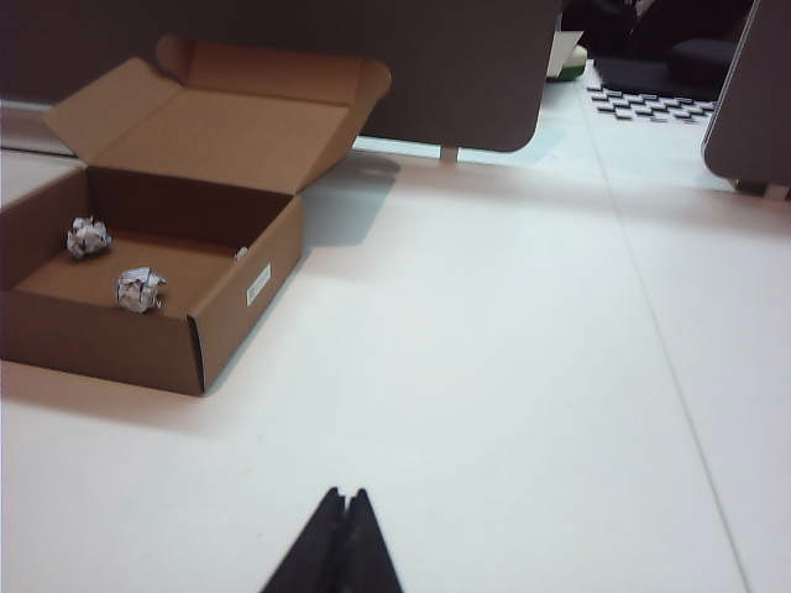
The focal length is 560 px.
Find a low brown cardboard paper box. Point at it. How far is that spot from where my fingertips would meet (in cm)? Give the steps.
Where the fingertips would meet: pixel (350, 513), depth ≈ 9.6 cm
Low brown cardboard paper box: pixel (202, 153), depth ≈ 52.9 cm
Forward = object depth - fingertip depth = 52.9 - 9.6 = 43.3 cm
Right of the fingertips ≈ -17.9 cm
Down from the fingertips ≈ -16.9 cm
Total distance = sqrt(forward^2 + right^2 + down^2) = sqrt(43.3^2 + (-17.9)^2 + (-16.9)^2) = 49.8 cm
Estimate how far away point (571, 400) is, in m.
0.385
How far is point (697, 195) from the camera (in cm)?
69.4
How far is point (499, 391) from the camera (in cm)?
38.8
